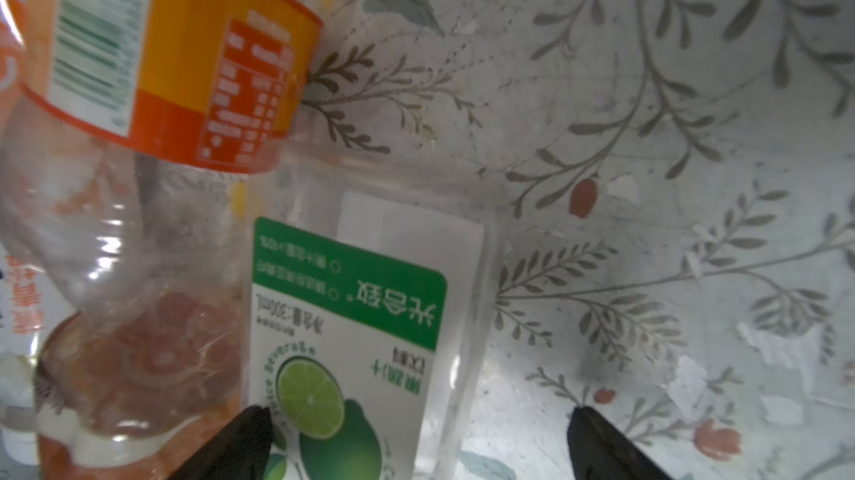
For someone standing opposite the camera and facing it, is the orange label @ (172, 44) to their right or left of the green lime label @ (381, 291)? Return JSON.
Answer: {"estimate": "right"}
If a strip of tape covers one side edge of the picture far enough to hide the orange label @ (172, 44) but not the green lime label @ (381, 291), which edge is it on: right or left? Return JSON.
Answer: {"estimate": "left"}
